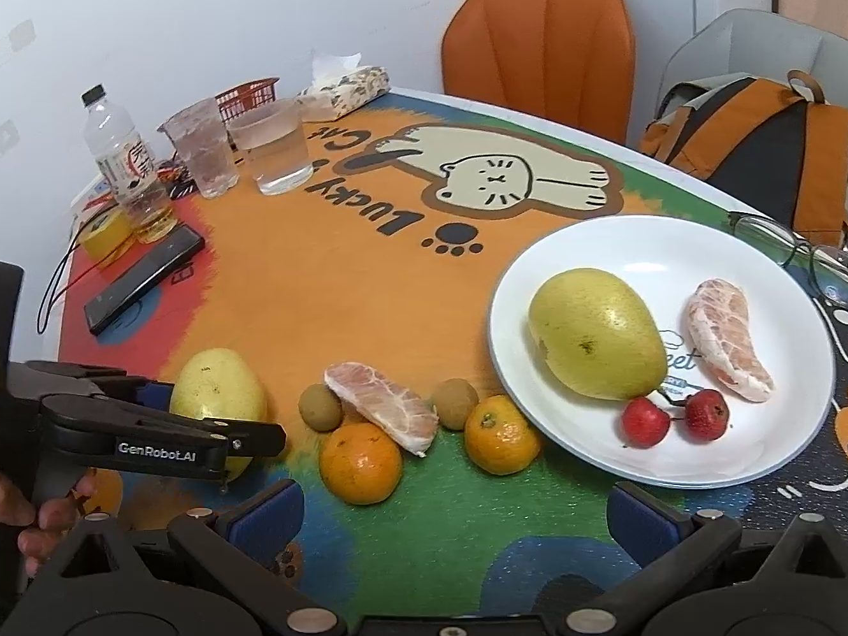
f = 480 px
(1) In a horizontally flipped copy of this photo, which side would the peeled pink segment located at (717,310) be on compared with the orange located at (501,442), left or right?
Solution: left
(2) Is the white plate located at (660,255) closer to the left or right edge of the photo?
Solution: right
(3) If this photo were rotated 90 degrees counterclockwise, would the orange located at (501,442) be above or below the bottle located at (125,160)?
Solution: above
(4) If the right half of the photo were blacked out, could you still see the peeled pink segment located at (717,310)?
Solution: no
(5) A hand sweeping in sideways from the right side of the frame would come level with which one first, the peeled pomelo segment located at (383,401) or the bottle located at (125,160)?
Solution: the peeled pomelo segment
